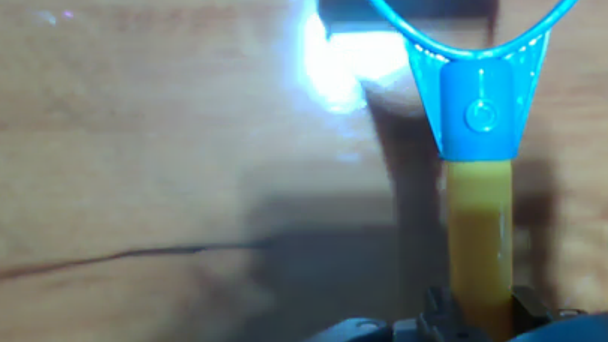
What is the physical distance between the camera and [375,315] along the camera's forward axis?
1.007 ft

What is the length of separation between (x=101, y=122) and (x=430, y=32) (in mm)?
149

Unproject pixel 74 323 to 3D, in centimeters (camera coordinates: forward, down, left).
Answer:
(31.0, 6.6, 10.0)

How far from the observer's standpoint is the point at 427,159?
30.1cm

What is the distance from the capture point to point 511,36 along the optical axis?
29.5 cm

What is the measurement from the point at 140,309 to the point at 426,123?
0.496ft

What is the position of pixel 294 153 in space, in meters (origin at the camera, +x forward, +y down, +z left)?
(0.302, -0.008, 0.004)

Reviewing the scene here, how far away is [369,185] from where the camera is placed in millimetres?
302

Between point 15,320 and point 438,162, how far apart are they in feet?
0.647

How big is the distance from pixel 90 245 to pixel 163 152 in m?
0.052

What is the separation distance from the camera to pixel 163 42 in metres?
0.299

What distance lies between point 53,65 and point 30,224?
0.226ft

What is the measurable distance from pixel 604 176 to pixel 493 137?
17.5 centimetres

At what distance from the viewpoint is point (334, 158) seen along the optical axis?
30.1cm

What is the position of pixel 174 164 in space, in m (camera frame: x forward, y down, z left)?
(0.303, -0.003, 0.056)

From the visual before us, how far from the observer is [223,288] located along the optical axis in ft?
1.009

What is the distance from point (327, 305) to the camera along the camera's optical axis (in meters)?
0.307

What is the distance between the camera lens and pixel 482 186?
15.4cm
